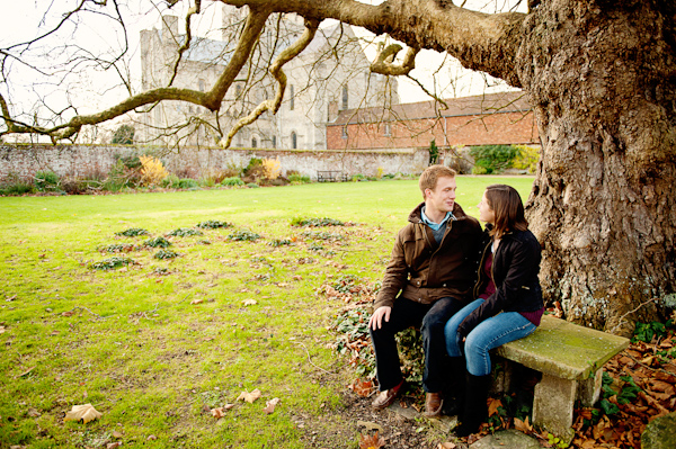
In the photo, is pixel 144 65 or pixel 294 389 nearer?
pixel 294 389

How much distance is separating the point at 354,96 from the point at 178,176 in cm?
3096

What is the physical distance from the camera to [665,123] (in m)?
3.23

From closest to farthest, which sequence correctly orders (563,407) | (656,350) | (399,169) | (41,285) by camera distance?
(563,407) → (656,350) → (41,285) → (399,169)

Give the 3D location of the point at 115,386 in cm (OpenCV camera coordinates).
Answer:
(-182, 133, 343)

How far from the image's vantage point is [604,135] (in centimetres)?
334

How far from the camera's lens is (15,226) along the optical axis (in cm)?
1035

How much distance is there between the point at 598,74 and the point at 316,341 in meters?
3.43

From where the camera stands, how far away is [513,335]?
2.70m

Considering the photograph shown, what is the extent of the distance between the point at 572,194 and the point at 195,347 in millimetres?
3753

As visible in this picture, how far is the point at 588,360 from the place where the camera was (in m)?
2.41

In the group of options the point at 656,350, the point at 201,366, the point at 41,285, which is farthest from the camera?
the point at 41,285

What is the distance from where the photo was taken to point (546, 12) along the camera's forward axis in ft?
11.4

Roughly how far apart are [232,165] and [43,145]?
9.92m

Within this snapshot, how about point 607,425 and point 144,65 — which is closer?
point 607,425

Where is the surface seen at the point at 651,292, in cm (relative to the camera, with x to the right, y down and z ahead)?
(247, 53, 329)

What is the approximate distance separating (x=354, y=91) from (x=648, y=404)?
1932 inches

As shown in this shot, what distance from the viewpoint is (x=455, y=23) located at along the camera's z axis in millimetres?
4086

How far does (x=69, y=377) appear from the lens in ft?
11.6

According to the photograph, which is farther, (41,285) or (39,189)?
(39,189)

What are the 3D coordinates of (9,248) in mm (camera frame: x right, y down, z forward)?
(-6286, 453, 8008)

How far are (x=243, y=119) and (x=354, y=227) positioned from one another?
4.49 m

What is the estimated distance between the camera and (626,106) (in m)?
3.23
